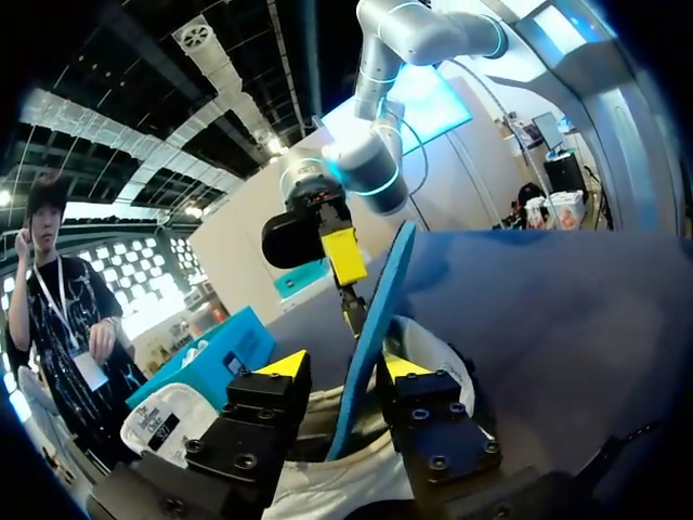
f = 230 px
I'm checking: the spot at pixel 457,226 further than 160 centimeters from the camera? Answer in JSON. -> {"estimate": true}
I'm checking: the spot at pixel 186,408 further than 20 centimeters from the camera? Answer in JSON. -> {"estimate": false}
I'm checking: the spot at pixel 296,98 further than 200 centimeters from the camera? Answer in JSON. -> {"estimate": true}
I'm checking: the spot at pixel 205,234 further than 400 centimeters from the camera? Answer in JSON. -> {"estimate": false}
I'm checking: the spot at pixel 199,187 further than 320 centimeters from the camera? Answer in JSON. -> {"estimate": true}
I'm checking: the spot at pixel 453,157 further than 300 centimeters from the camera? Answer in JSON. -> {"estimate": false}
